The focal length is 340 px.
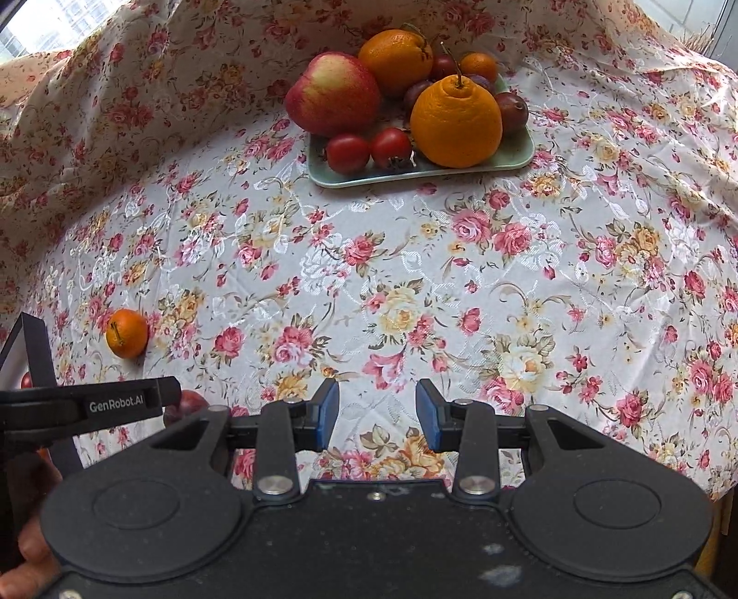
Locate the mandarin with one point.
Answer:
(126,332)

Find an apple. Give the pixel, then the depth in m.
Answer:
[332, 95], 0.217 m

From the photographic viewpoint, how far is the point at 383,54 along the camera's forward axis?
0.759 ft

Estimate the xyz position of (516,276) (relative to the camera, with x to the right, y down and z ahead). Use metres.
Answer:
(0.092, -0.018, 0.218)

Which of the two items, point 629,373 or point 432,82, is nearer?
point 629,373

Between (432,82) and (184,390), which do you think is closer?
(184,390)

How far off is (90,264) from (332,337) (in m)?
0.32

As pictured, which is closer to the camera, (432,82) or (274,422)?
(274,422)

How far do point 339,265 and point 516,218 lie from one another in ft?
0.44

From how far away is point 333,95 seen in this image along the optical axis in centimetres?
21.7

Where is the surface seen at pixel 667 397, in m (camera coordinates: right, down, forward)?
(0.205, 0.068, 0.173)

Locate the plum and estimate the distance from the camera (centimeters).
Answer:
(187, 402), 20.0 centimeters

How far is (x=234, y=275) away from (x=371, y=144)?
0.479 feet

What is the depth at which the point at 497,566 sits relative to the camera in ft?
0.12

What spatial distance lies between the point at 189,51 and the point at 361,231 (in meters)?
0.26

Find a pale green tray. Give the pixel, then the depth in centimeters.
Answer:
(416,172), 24.2 centimeters

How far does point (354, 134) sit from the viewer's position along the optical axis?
241 mm

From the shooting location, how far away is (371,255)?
0.785ft

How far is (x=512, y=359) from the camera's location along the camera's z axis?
0.20m

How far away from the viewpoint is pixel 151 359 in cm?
24.1

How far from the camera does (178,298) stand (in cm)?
25.4
